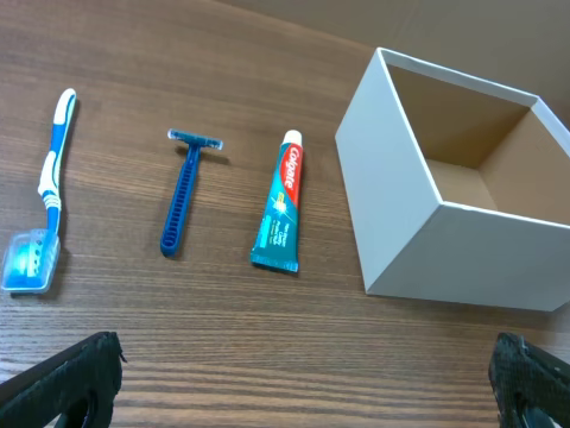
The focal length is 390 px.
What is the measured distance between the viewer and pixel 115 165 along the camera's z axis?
0.978 feet

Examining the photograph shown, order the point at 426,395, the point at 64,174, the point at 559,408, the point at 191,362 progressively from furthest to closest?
the point at 64,174 → the point at 426,395 → the point at 191,362 → the point at 559,408

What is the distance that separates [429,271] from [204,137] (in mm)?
205

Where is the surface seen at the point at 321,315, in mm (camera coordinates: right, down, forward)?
(25, 69, 262)

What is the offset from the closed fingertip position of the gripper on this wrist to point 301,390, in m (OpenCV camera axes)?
(0.005, 0.070, 0.131)

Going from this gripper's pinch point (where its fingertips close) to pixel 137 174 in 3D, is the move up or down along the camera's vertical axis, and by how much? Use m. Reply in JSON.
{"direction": "up", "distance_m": 0.064}

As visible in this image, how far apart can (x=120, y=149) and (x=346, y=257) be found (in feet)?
0.646

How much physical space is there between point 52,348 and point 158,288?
0.061m

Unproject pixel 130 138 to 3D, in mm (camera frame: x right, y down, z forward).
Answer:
(-125, -61, 321)

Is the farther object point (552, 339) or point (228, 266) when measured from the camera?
point (552, 339)

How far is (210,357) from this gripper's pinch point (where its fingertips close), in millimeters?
146

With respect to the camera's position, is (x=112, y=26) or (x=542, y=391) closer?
(x=542, y=391)

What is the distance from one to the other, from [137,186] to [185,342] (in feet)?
0.415

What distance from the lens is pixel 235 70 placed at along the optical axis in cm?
43.6

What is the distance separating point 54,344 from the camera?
208mm

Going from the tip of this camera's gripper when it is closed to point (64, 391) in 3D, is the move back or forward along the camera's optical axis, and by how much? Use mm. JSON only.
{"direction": "back", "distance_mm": 18}

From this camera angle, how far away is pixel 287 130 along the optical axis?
38.9 centimetres

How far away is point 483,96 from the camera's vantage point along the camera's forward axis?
1.201ft

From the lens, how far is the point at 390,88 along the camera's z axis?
11.18 inches

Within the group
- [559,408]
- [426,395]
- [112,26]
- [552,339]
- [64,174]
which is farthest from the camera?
[112,26]

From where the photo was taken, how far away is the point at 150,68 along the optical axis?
393mm

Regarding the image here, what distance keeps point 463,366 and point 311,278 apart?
125mm

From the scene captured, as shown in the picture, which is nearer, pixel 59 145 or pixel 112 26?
pixel 59 145

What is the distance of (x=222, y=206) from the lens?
11.85 inches

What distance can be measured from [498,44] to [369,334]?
0.574 m

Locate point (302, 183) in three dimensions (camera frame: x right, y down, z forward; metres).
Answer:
(0.016, -0.027, 0.343)

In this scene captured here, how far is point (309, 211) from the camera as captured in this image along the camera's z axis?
12.71 inches
